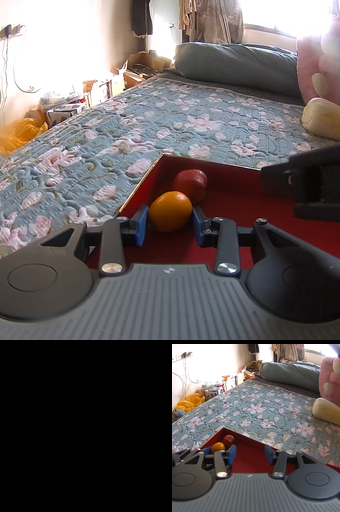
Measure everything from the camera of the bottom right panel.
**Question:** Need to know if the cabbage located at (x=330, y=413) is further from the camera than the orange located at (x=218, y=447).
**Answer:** Yes

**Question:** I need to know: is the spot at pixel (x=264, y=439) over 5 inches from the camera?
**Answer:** Yes

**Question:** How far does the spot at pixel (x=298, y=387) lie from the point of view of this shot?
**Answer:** 21.6 inches

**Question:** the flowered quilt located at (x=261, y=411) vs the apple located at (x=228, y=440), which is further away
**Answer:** The flowered quilt

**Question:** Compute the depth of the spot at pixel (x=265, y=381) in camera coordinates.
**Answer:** 24.4 inches

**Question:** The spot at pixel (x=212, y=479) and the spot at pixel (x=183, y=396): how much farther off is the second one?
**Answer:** 35.2 inches

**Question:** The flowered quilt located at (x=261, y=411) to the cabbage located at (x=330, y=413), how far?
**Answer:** 10.7 inches

